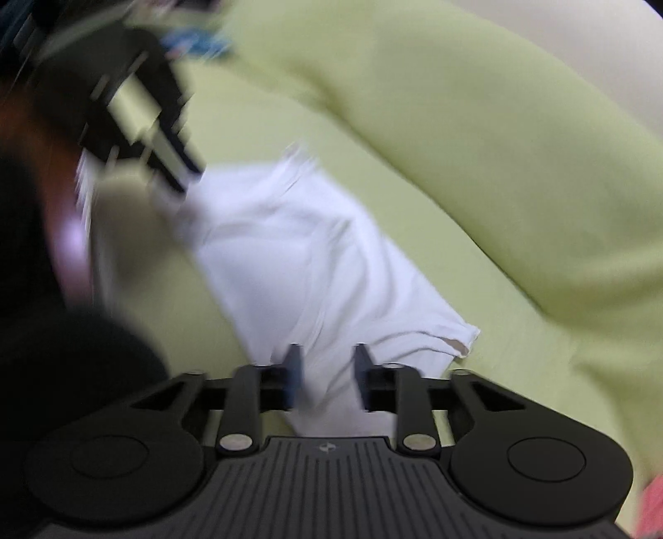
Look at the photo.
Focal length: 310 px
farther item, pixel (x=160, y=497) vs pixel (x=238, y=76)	Pixel (x=238, y=76)
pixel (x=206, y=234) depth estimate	24.5 cm
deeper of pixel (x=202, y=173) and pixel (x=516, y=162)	Pixel (x=516, y=162)
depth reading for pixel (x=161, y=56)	20.9 cm
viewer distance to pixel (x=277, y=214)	29.9 cm
